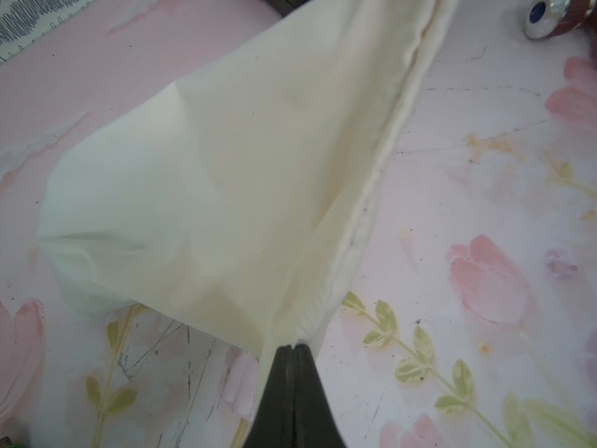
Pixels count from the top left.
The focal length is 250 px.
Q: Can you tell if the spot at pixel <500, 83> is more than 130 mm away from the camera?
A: Yes.
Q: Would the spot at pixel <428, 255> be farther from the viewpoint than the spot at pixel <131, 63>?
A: No.
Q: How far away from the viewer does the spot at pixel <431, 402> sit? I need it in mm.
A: 194 mm.
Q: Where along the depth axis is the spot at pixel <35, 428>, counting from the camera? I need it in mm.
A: 217 mm.
